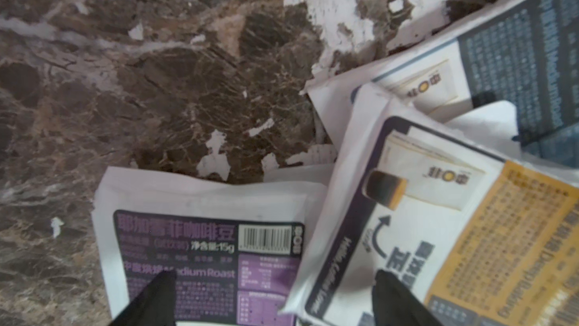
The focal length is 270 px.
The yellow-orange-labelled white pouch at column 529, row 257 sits 9.5 cm from the gripper's fingertips.
